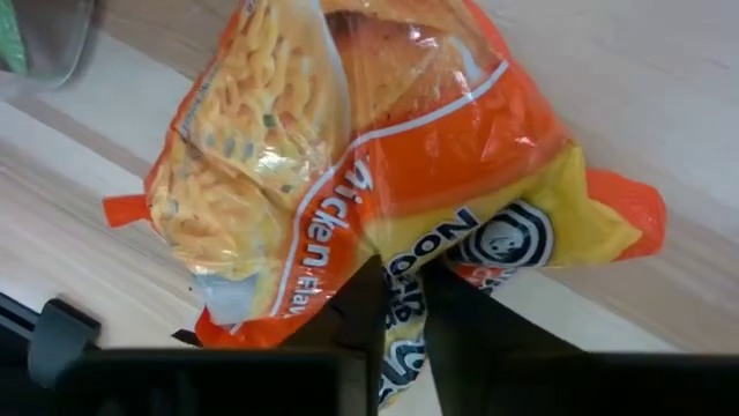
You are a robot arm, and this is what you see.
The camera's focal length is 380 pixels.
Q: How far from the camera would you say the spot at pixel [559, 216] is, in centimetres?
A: around 8.7 cm
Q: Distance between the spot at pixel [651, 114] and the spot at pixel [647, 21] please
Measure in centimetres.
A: around 2.3 cm
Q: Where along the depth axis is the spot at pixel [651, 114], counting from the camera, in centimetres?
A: around 9.8 cm
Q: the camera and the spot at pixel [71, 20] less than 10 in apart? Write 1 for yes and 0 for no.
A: 1
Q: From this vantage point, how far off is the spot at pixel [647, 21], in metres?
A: around 0.092 m
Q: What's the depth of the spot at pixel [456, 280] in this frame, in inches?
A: around 3.4 in
